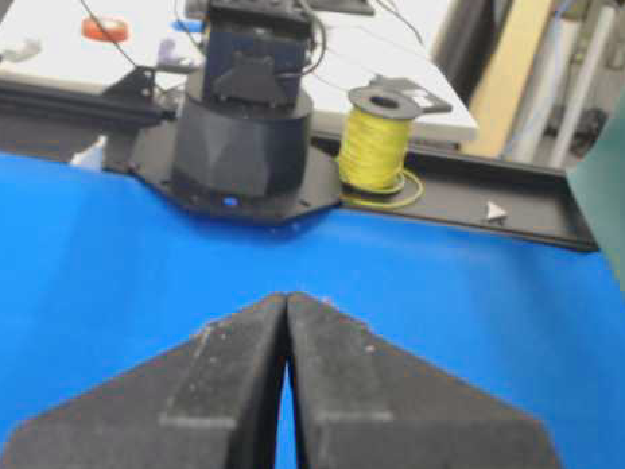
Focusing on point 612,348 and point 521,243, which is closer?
point 612,348

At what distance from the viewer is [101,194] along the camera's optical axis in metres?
0.754

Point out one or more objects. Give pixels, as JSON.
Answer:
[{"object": "yellow wire spool", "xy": [377, 134]}]

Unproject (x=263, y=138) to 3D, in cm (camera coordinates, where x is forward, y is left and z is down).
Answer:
(73.2, 4.1, -8.0)

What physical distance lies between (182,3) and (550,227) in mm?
684

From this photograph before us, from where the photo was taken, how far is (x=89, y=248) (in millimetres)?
676

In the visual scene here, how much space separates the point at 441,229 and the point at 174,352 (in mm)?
713

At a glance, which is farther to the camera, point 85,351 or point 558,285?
point 558,285

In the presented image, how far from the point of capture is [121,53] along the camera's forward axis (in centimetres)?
107.7

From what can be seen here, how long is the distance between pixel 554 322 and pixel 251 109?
30.4cm

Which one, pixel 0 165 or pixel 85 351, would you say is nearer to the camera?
pixel 85 351

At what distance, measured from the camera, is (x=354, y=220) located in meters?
0.802

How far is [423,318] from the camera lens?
68.3cm

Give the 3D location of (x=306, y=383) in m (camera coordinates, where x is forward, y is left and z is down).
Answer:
(0.109, 0.001, 0.019)

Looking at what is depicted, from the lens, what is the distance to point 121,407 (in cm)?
10.0

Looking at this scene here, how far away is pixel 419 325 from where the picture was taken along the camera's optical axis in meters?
0.674

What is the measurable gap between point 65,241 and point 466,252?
1.146ft

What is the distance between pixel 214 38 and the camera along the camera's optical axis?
690 mm
